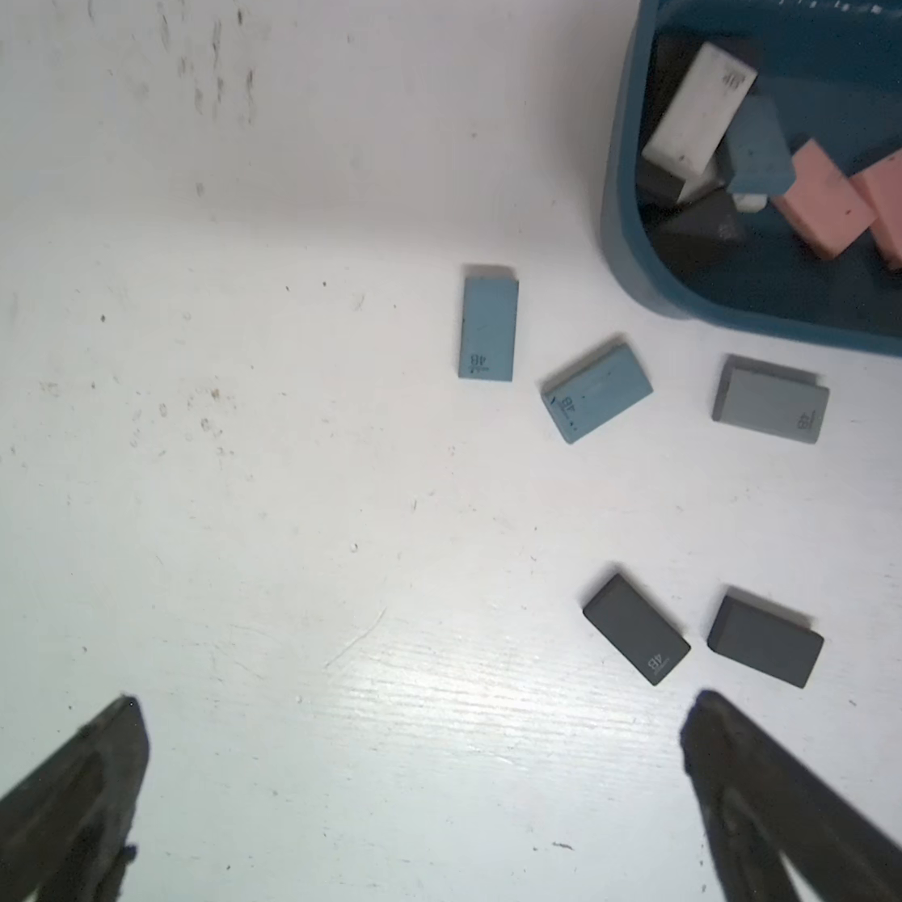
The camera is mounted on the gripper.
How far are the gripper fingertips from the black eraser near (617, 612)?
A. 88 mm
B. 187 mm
B. 187 mm
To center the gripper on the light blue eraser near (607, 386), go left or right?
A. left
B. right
B. right
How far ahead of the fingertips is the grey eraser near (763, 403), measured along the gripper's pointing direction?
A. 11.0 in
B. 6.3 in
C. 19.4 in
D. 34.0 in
B. 6.3 in
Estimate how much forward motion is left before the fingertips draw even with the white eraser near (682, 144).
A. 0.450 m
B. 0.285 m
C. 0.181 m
C. 0.181 m
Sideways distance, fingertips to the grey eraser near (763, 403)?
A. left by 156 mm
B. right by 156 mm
B. right by 156 mm
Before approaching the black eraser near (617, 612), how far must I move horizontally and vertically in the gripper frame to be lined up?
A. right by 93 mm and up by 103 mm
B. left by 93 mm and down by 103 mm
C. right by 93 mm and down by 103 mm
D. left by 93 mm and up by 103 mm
C. right by 93 mm and down by 103 mm
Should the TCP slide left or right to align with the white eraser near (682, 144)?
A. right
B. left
A. right
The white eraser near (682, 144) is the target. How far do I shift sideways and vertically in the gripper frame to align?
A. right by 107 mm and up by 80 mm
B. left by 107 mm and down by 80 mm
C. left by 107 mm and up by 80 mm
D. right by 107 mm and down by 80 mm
A. right by 107 mm and up by 80 mm
